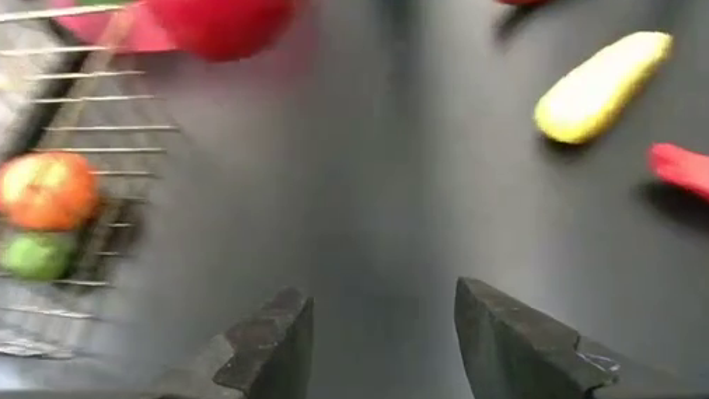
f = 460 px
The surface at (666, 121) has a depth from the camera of 34.7 centimetres.
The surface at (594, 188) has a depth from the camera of 33.2 centimetres.
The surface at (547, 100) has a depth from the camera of 34.7 centimetres.
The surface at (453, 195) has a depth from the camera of 35.3 centimetres.
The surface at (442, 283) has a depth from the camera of 31.9 centimetres.
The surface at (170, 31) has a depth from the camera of 18.0 centimetres.
